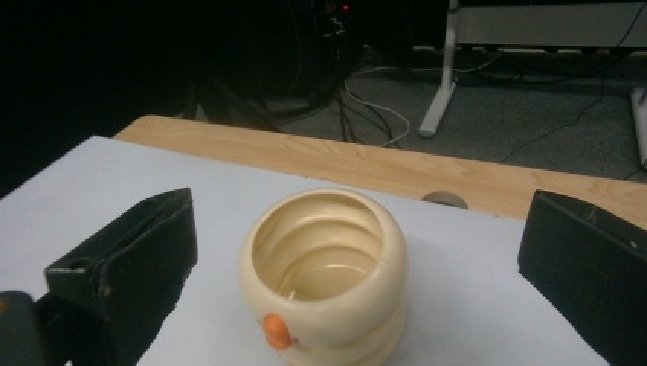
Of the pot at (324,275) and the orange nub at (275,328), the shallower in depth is the orange nub.
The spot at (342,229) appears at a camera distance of 23.5cm.
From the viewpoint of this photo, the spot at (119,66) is 117.2cm away.
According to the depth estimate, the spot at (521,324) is 23.5cm from the camera.
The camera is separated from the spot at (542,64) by 165.6cm.
